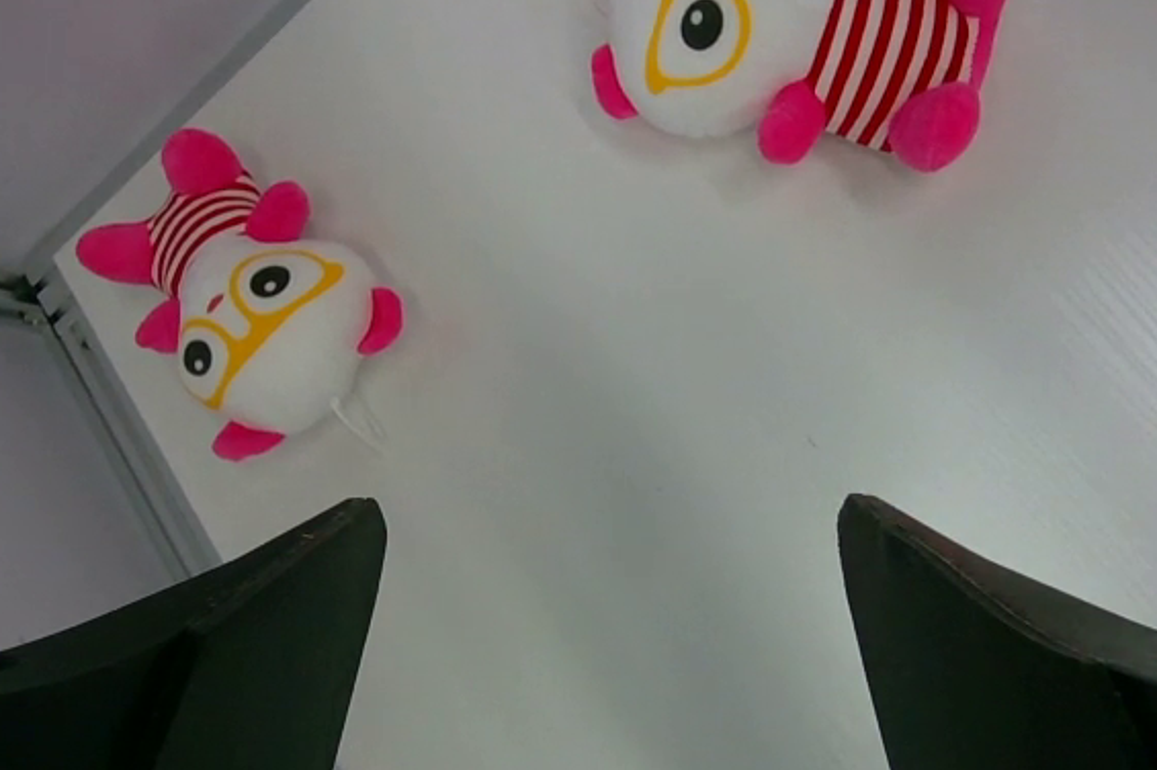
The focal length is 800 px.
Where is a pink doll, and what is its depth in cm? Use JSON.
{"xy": [744, 25], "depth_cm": 36.8}
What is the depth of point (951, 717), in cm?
10.0
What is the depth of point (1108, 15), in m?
0.39
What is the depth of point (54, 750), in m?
0.06
